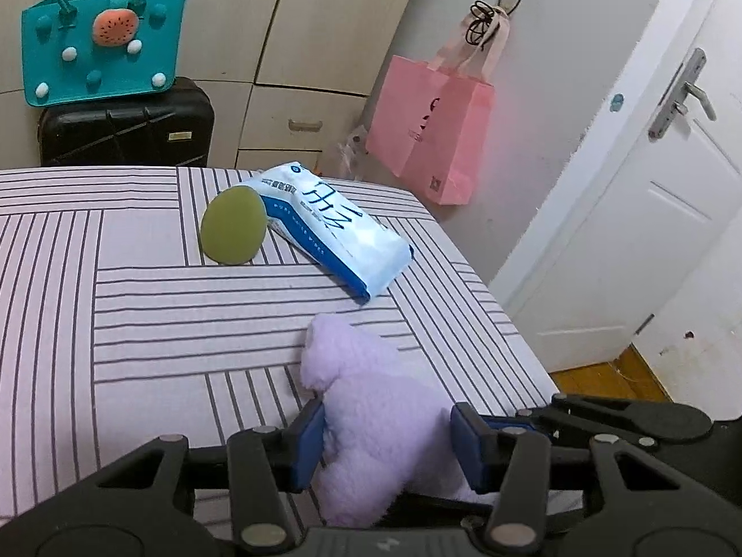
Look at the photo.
Which direction, right or left from the camera's perspective, does the blue-white packet @ (x=306, y=211) travel if someone pushes it directly away from the teal felt tote? Format: JSON
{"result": "right"}
If I'm facing the camera, should I look to my left or right of the blue-white packet @ (x=306, y=211) to find the teal felt tote? Format: JSON
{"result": "right"}
Would the teal felt tote need a longer hook than the blue-white packet @ (x=306, y=211) to pull it in to the camera? Format: JSON
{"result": "yes"}
